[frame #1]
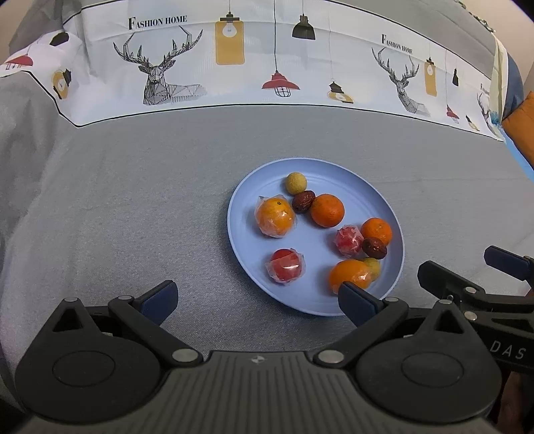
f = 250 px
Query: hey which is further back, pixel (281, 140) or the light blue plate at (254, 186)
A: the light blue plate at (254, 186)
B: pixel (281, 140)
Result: B
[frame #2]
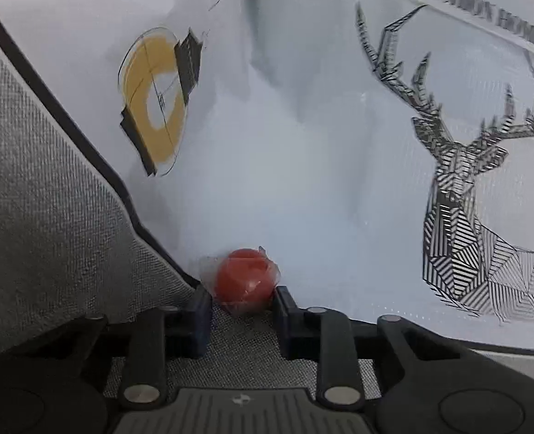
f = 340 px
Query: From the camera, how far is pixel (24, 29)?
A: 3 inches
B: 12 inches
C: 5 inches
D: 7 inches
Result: A
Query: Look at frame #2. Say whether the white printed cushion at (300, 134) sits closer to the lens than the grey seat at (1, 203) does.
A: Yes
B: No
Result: B
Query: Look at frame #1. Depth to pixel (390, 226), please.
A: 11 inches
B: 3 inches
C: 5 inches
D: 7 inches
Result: A
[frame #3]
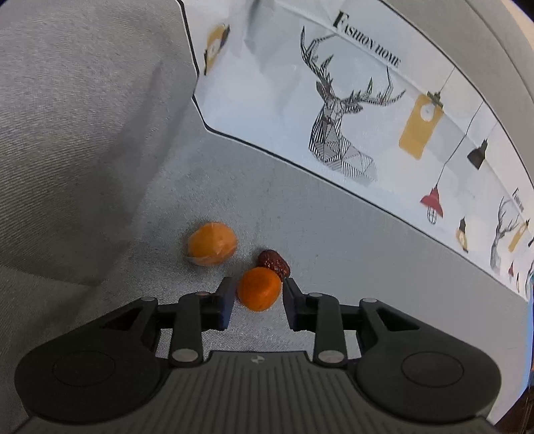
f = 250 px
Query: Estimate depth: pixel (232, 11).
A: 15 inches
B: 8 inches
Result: B
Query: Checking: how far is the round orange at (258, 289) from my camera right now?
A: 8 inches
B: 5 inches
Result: A
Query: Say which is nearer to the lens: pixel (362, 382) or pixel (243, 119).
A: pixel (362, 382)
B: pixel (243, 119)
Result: A
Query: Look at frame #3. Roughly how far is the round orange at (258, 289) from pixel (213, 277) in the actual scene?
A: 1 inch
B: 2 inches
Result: B
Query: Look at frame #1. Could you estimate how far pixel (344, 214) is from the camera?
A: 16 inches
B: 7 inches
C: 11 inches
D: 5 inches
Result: C
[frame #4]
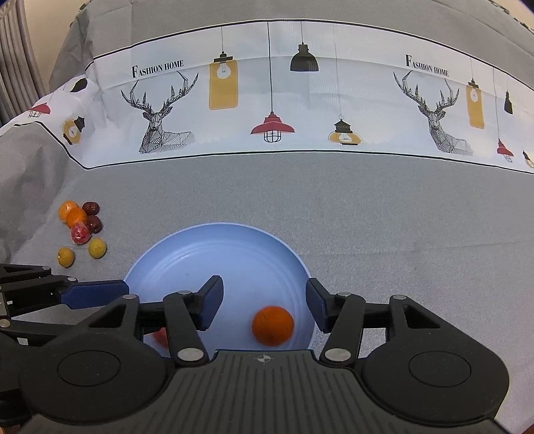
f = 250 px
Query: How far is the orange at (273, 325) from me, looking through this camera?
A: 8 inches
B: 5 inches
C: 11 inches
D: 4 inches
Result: A
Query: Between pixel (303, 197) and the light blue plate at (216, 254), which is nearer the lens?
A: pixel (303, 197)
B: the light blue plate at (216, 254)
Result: B
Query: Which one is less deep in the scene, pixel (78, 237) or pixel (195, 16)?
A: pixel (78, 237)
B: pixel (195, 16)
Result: A
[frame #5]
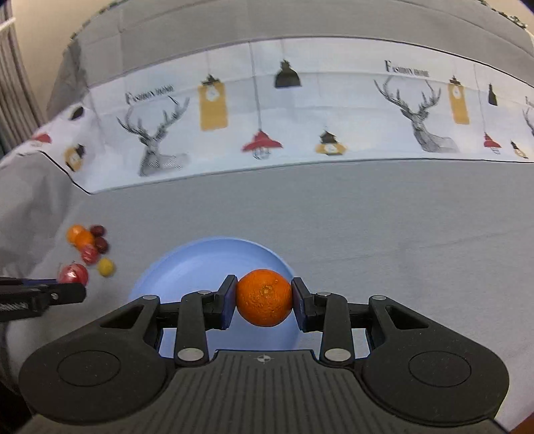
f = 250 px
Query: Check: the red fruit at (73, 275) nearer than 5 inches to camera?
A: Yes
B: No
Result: B
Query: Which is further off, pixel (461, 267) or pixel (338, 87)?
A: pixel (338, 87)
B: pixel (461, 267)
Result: A
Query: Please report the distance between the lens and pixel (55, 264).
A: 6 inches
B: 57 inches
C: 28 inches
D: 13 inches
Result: D
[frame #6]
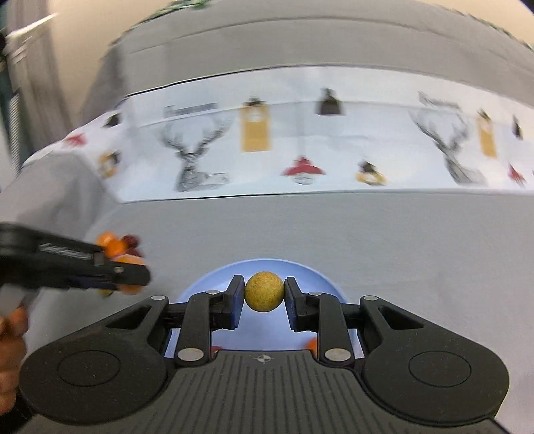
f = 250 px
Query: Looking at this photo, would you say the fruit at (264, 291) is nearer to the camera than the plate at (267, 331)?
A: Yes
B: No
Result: A
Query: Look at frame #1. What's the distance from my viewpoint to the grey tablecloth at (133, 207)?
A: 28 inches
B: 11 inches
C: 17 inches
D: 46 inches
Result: B
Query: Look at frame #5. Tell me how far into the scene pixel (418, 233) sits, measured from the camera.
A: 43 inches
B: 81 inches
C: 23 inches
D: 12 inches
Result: D
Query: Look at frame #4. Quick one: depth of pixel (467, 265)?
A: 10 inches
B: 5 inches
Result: A
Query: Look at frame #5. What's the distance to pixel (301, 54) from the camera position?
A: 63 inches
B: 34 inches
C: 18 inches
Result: C
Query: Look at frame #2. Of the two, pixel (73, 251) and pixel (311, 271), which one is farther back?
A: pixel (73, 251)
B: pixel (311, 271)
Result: B
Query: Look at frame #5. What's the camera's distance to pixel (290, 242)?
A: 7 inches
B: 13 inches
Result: B
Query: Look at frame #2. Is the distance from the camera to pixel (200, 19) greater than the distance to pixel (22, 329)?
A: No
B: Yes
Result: B
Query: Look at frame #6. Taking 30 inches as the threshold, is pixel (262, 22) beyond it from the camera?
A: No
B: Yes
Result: A
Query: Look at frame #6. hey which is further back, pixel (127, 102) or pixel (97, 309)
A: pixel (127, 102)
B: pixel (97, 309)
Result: A
